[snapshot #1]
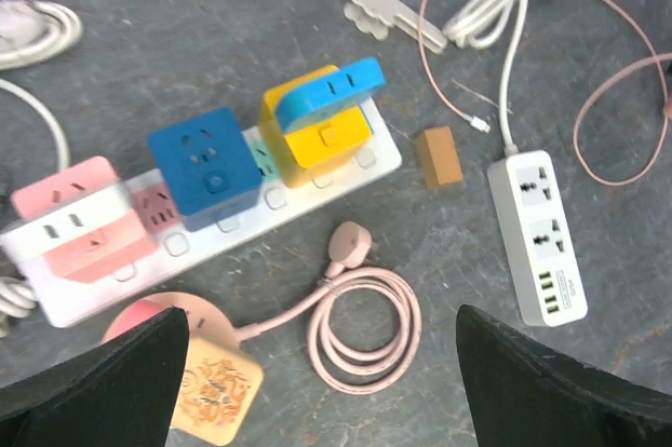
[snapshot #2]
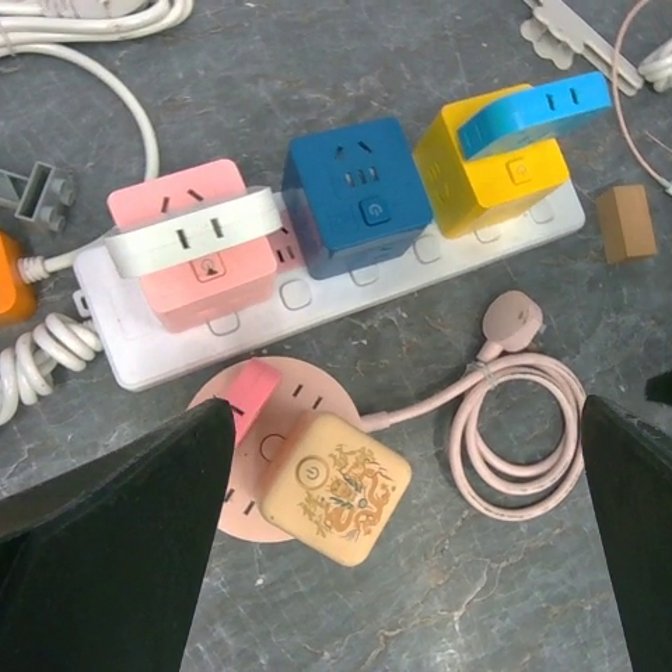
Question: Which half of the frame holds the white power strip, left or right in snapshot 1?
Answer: right

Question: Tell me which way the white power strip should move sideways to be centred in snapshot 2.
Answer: right

